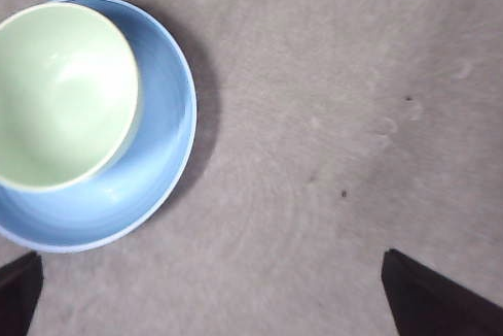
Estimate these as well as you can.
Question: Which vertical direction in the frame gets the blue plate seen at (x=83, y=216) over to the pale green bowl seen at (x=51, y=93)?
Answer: up

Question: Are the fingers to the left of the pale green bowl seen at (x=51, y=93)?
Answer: no

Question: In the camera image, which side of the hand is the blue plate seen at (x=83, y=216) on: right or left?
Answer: left

